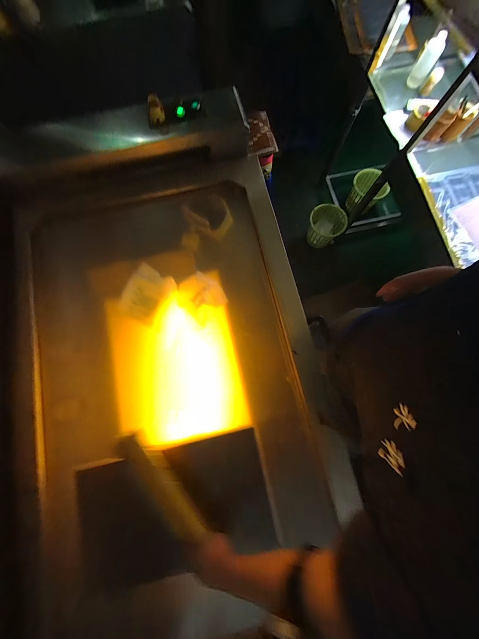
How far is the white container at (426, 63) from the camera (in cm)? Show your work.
Endpoints: (444, 29), (411, 89)
Real size ≈ 32.0 cm
Size in the image = √((444 - 411)² + (89 - 29)²) = 68 px
Focal length ≈ 220 px
Distance from the camera = focal length · real size / size in the image = 220 · 32.0 / 68 = 103.5 cm
